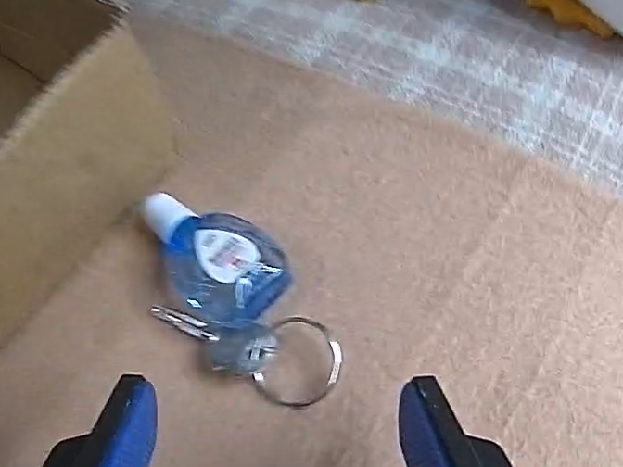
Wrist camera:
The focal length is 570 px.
Which half of the photo could you skip when looking for the part of the cardboard box located at (22, 75), left or right?
right
If the goal is to get the cardboard box located at (22, 75) nearer the photo's vertical midline, should I tap its right or left side?
left
